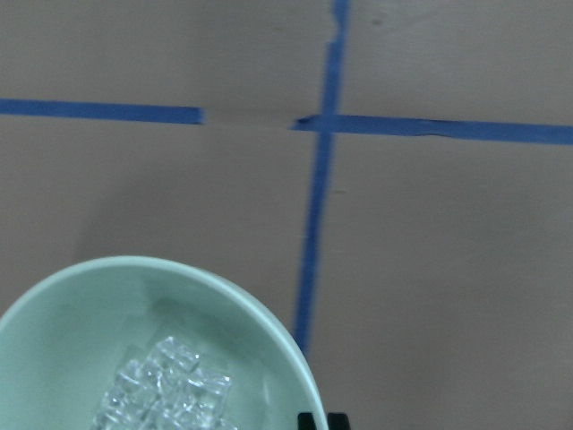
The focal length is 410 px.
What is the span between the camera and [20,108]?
0.255 metres

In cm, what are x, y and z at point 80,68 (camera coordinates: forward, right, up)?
(25.1, -12.6, 8.8)

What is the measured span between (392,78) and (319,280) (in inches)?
4.68

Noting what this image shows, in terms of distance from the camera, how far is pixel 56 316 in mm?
190

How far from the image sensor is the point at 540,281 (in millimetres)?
217

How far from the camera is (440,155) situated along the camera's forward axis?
0.224 meters

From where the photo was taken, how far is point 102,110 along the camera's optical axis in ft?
0.814

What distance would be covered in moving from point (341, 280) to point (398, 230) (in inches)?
1.64

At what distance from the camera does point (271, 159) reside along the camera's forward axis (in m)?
0.235

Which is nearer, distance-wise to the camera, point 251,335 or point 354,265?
point 251,335

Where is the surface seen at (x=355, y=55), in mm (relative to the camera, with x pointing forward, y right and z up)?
(231, 38, 88)

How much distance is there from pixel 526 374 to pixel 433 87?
160 mm

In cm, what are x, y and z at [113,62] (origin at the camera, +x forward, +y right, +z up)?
(24.8, -10.5, 9.1)

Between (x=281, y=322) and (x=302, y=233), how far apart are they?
0.051 metres

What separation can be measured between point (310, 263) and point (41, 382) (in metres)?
0.141

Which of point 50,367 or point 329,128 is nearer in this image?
point 50,367

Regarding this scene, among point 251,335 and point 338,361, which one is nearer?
point 251,335

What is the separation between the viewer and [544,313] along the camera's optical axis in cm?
21.6

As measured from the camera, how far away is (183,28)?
0.799ft

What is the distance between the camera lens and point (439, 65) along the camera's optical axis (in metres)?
0.225

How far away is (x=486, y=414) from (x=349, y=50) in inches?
8.26
